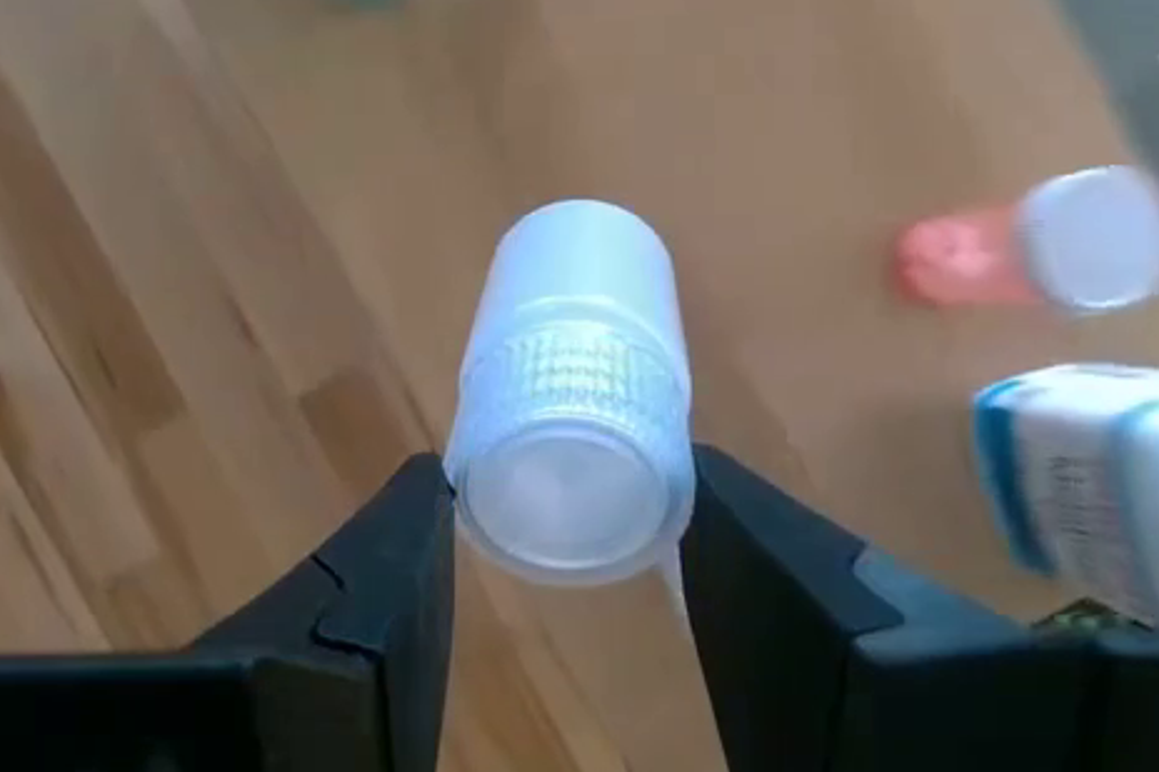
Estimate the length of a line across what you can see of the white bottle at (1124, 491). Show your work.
Actual size ~ 5.3 cm
Edges: (1124, 368), (1124, 610)
Size in pixels = 610 - 368 = 242 px
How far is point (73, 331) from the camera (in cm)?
36.7
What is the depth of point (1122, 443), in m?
0.16
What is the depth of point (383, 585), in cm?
6.9
